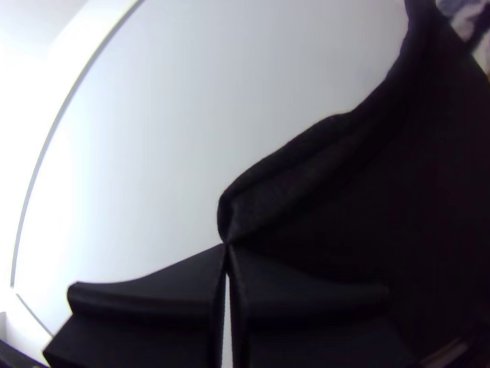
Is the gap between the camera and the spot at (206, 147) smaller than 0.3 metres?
No
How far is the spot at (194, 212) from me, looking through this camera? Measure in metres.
0.577 metres
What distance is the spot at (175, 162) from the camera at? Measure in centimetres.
59.6 centimetres
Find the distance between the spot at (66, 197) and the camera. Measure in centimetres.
61.0 centimetres
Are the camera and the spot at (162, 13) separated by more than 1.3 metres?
No
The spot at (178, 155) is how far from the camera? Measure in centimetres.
59.8 centimetres
